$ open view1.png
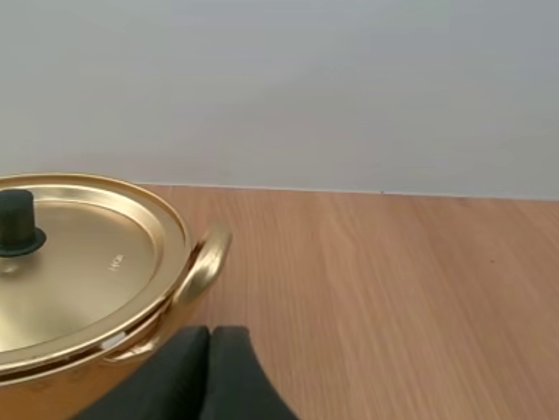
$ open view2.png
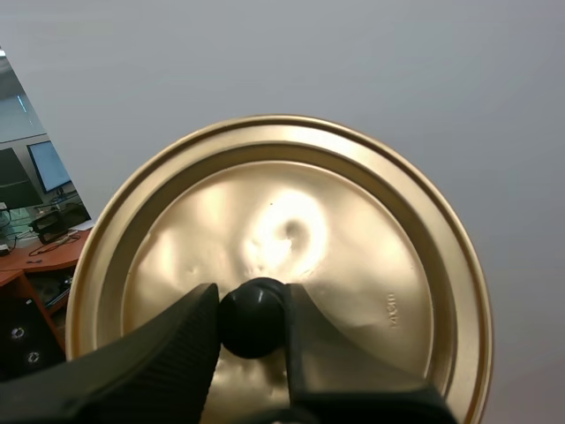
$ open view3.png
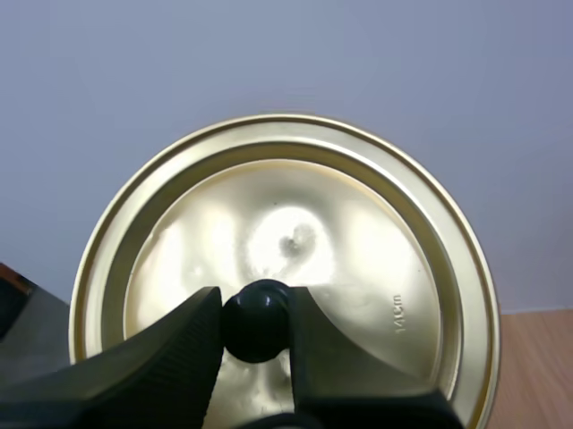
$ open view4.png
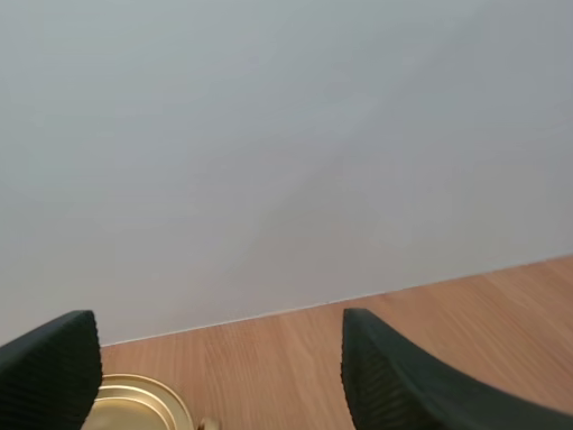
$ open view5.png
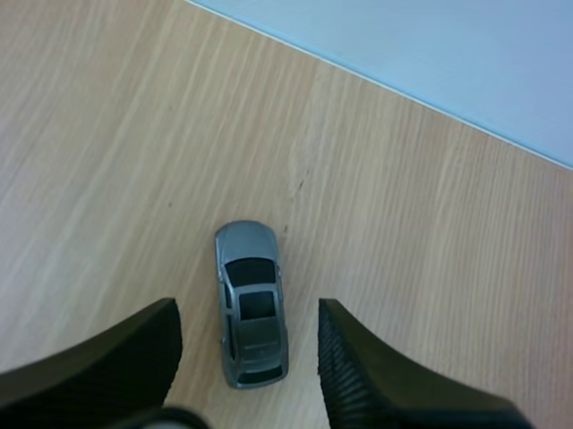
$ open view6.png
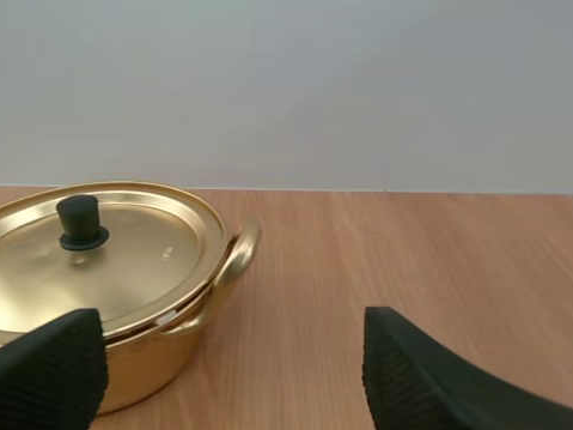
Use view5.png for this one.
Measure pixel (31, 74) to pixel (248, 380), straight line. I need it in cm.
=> 16.0 centimetres.
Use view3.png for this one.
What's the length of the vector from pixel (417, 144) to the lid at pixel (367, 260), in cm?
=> 13.9 centimetres.
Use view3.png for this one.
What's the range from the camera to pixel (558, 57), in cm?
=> 19.8 centimetres.
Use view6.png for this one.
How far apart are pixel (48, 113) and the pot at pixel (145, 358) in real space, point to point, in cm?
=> 32.1 centimetres.
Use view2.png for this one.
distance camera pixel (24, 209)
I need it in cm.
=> 232.5 centimetres.
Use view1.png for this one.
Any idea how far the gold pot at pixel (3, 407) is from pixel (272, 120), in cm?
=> 31.2 centimetres.
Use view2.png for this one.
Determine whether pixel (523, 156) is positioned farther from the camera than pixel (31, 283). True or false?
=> False.
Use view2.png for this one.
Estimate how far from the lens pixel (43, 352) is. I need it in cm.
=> 192.5 centimetres.
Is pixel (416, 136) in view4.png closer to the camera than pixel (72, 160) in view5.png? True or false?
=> False.
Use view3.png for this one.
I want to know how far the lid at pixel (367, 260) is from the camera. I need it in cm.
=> 14.1 centimetres.
